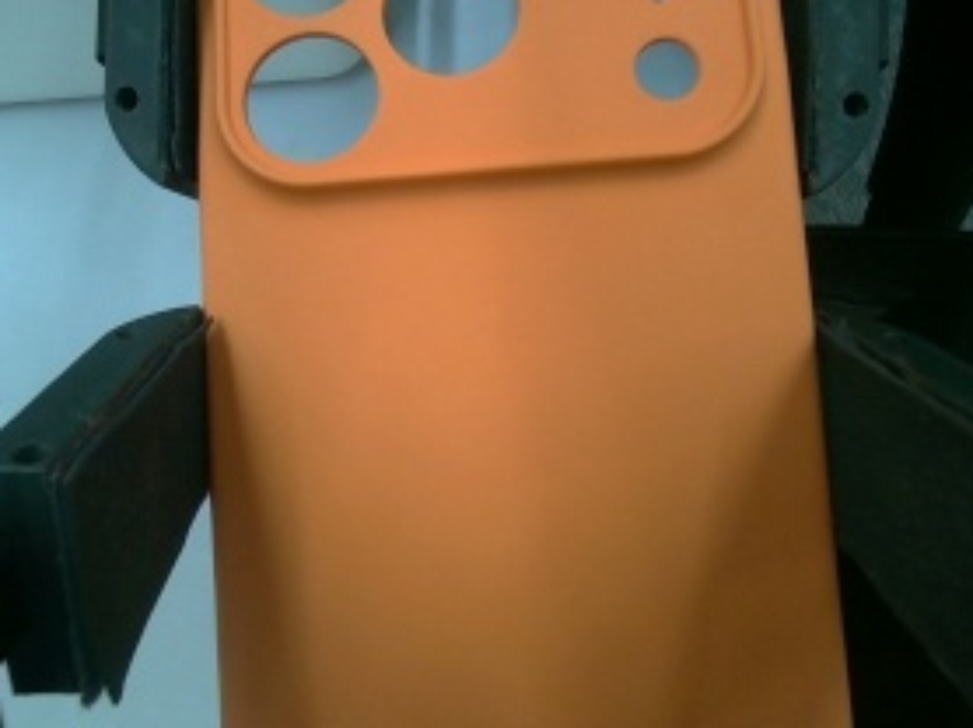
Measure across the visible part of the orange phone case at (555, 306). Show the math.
True span ~ 6.7 cm
Edges: (213, 320), (808, 297)
Span in pixels = sqrt((808 - 213)**2 + (320 - 297)**2) = 595 px
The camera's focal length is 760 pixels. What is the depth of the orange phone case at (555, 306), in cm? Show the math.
Depth = focal length * true span / span in pixels = 760 * 6.7 / 595 = 8.6 cm
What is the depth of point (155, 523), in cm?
7.2
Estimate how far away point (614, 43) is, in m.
0.087
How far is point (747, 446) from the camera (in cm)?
8.2
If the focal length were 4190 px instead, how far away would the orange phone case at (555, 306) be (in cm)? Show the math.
Depth = focal length * true span / span in pixels = 4190 * 6.7 / 595 = 47.2 cm
